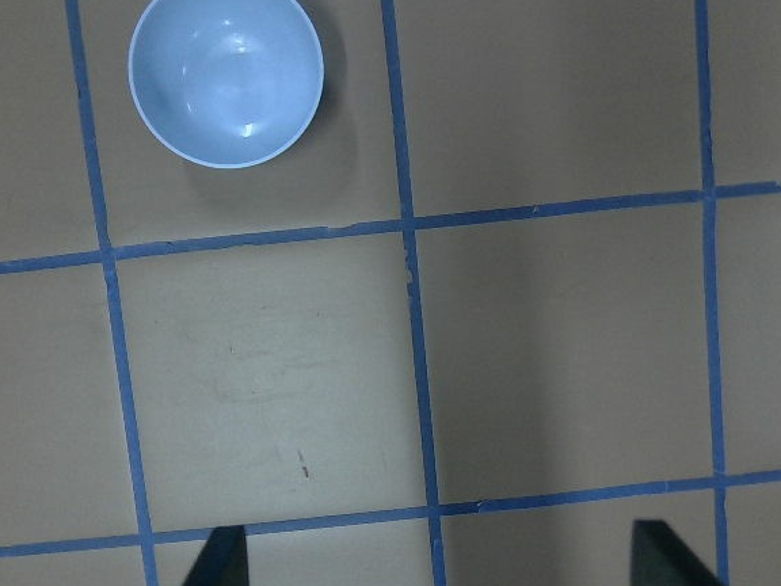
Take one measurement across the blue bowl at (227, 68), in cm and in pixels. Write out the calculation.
True span ≈ 13.5 cm
Edges: (129, 75), (323, 75)
Span in the image = 323 - 129 = 194 px
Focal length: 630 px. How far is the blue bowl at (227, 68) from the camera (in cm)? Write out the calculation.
Distance from the camera = focal length × true span / span in the image = 630 × 13.5 / 194 = 43.8 cm
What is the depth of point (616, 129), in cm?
49.8
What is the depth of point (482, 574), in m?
0.534
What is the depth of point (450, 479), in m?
0.526
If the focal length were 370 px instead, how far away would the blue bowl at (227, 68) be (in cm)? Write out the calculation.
Distance from the camera = focal length × true span / span in the image = 370 × 13.5 / 194 = 25.7 cm
